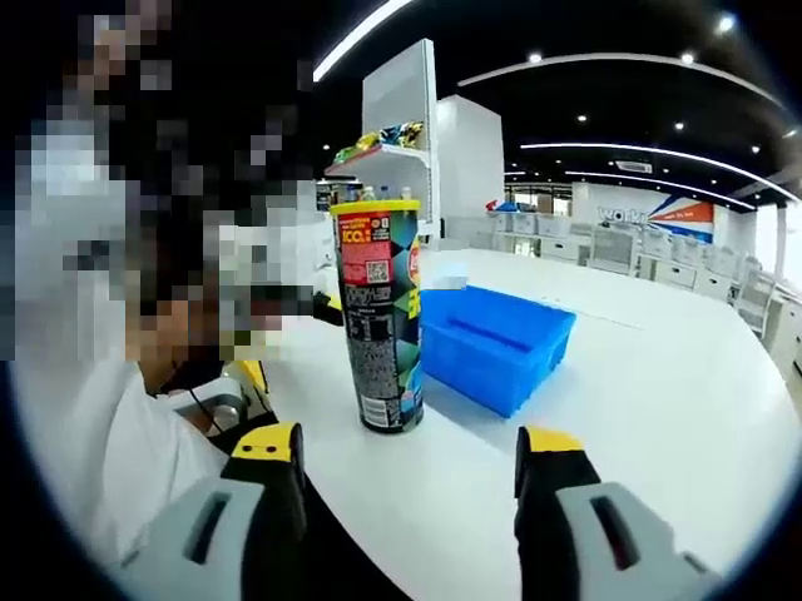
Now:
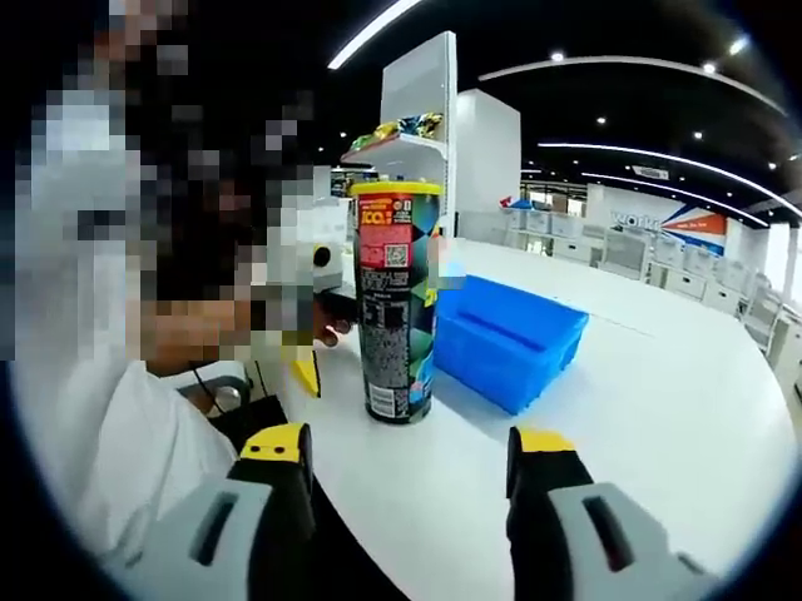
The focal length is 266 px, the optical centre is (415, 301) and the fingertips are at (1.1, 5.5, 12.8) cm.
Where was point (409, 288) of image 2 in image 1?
[391, 302]
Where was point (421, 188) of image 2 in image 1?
[398, 205]
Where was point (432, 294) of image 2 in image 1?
[416, 306]
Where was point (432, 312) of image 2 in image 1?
[417, 323]
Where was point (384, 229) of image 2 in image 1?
[364, 247]
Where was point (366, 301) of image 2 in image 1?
[351, 316]
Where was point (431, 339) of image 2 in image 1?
[418, 350]
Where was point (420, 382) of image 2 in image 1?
[410, 391]
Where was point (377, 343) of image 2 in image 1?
[365, 356]
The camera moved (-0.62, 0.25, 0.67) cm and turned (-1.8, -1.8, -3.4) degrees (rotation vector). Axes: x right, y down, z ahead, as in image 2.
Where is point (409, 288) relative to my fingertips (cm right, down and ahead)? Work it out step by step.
In image 1: (391, 302)
Lens distortion: small
Without the rotation = (391, 302) rotated by (1.8, 1.8, 3.4) degrees = (400, 292)
Disparity in x = 400 - 409 = -9 px, too small to triangulate
Depth ≈ 18.3 cm
Right of the camera = (x - centre x) × depth / focal length = (409 - 415) × 18.3 / 266 = -0.4 cm
Down from the camera = (y - centre y) × depth / focal length = (288 - 301) × 18.3 / 266 = -0.9 cm
Offset = (right, down, depth) - fingertips = (-0.4, -0.9, 18.3) - (1.1, 5.5, 12.8) = (-1.5, -6.4, 5.5) cm
Between the fingers? no
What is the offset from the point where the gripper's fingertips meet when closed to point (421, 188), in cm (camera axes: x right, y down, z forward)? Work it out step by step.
In image 1: (398, 205)
Lens distortion: small
Without the rotation = (398, 205) rotated by (1.8, 1.8, 3.4) degrees = (412, 195)
Disparity in x = 412 - 421 = -9 px, too small to triangulate
Depth ≈ 16.2 cm
Right of the camera ≈ 0.4 cm
Down from the camera ≈ -7.4 cm
Offset = (right, down, depth) - fingertips = (0.4, -7.4, 16.2) - (1.1, 5.5, 12.8) = (-0.7, -12.9, 3.4) cm
Between the fingers? no
